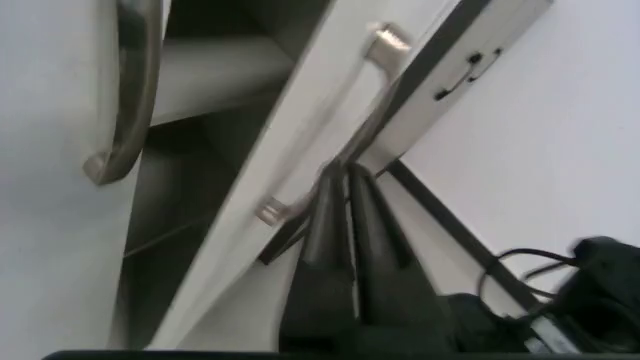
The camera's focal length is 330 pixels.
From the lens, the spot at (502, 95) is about 39.8 in away.
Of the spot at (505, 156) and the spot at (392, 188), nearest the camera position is the spot at (505, 156).
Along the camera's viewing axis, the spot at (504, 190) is 41.9 in out.
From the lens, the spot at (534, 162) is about 39.2 in away.
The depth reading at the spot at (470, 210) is 44.8 in.
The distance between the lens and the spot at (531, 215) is 39.4 in.
